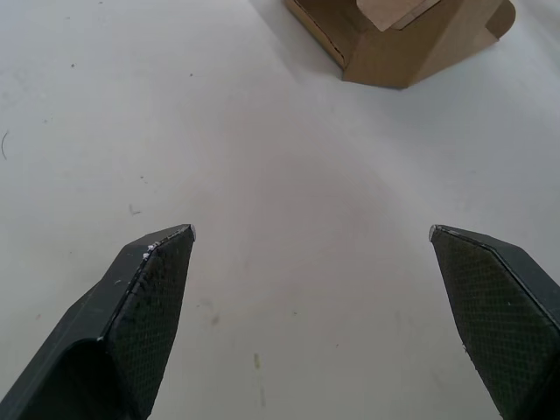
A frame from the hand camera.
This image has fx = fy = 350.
The depth of the spot at (x=49, y=116) is 144 mm.
Of the spot at (x=244, y=353) and the spot at (x=148, y=375), nearest the camera position is the spot at (x=148, y=375).
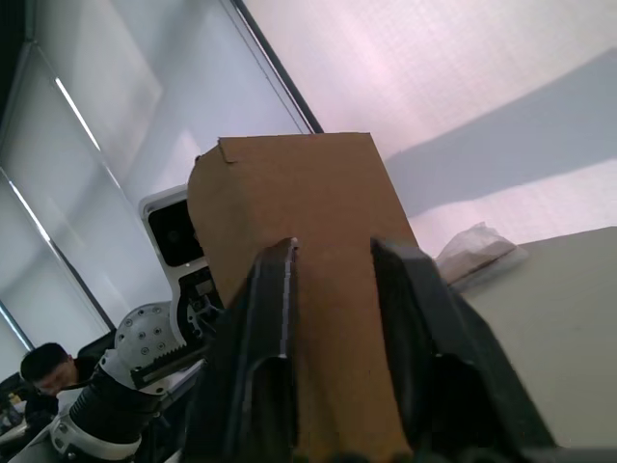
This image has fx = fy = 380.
The depth of the spot at (x=134, y=322) is 278 mm.
Of the spot at (x=592, y=35) and the spot at (x=582, y=185), nearest the camera position is the spot at (x=592, y=35).
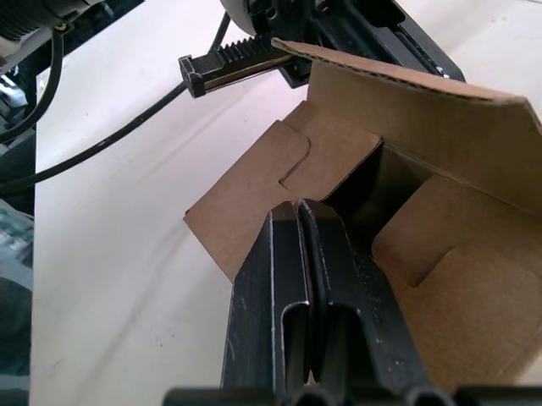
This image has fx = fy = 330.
The depth of the spot at (x=444, y=165) is 90 mm.
Of the spot at (x=229, y=121) and the spot at (x=334, y=259), nearest the camera position is the spot at (x=334, y=259).
